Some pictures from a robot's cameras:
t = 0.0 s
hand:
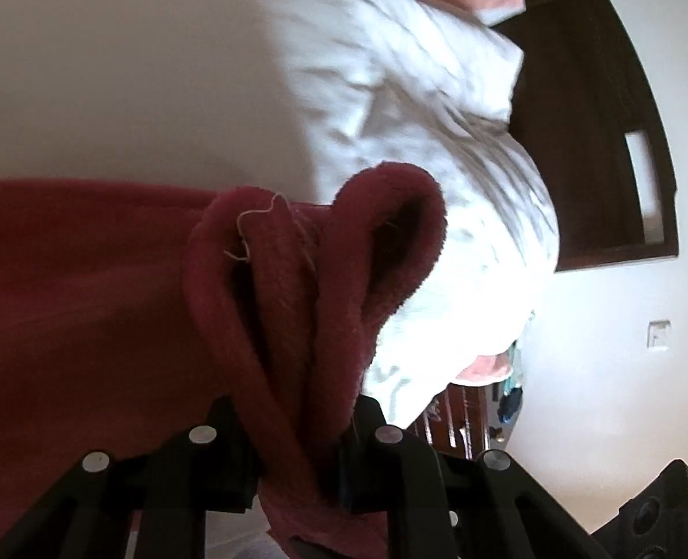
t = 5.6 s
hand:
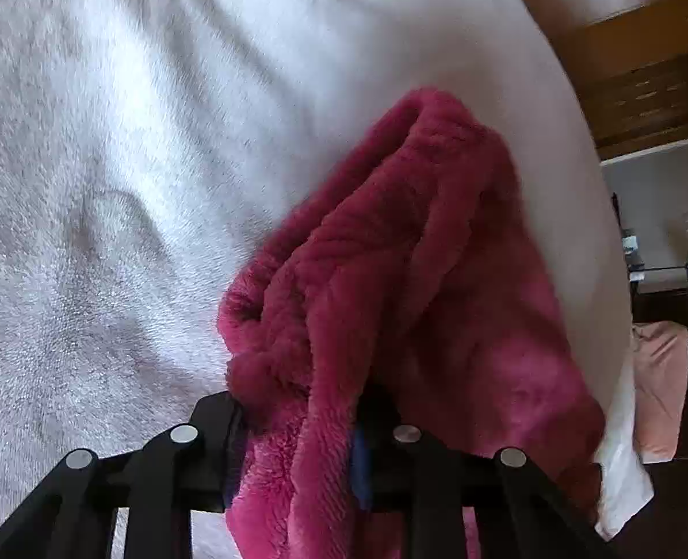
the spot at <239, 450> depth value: 3 inches
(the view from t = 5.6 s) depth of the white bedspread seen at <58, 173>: 4 inches
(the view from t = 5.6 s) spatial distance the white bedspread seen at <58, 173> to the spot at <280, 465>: 6 inches
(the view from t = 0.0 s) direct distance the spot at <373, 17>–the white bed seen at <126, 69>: 17 inches
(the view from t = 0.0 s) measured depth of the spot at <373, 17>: 18 inches
